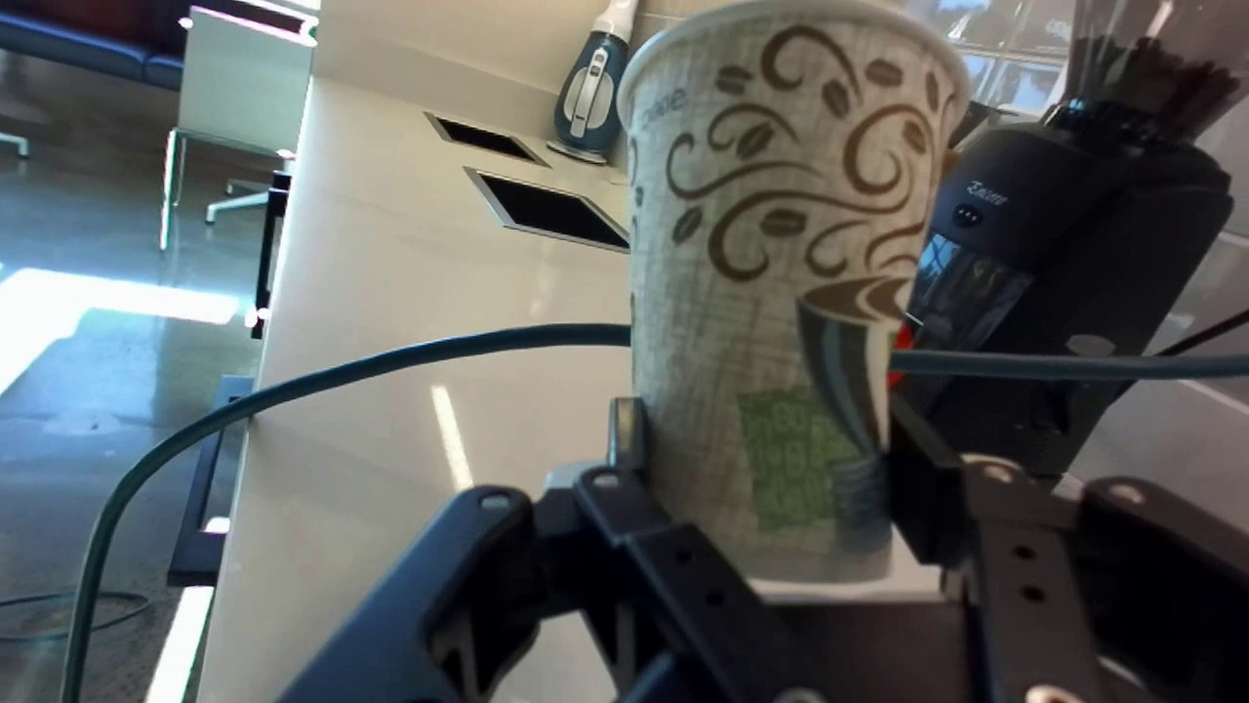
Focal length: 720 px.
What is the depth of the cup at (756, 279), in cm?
14.5
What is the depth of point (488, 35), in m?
1.450
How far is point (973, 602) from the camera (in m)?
0.090
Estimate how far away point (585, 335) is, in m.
0.270
